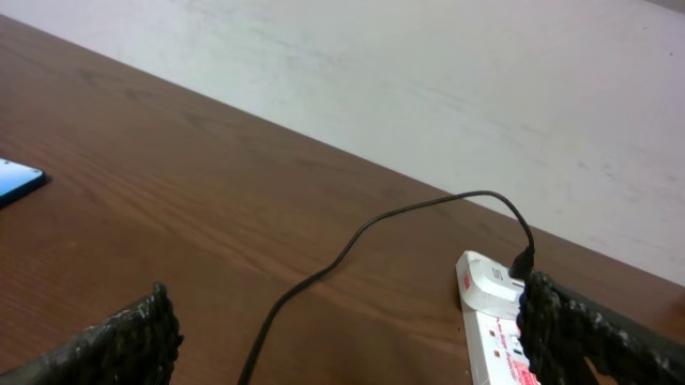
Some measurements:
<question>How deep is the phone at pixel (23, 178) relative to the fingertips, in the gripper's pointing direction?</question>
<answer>220 mm</answer>
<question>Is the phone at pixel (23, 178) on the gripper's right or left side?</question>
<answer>left</answer>
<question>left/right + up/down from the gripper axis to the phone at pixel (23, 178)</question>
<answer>294 mm left; 50 mm down</answer>
